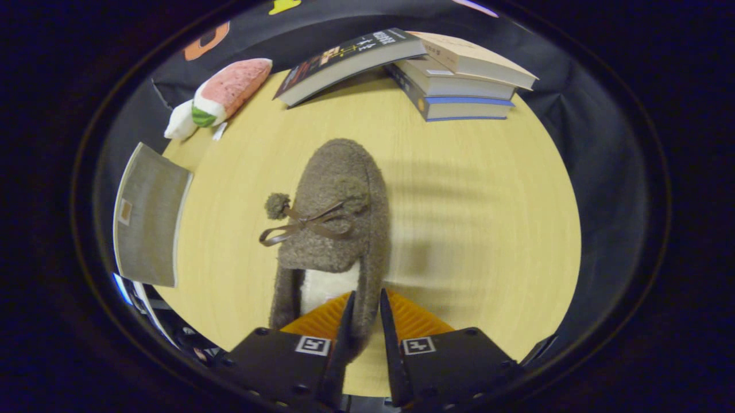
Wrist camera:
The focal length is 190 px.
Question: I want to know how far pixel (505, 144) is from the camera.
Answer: The depth is 8.4 inches.

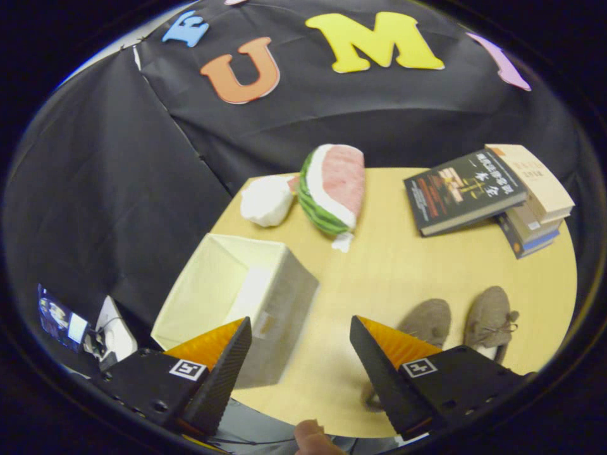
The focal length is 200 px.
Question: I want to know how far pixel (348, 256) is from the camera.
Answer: The depth is 16.7 inches.

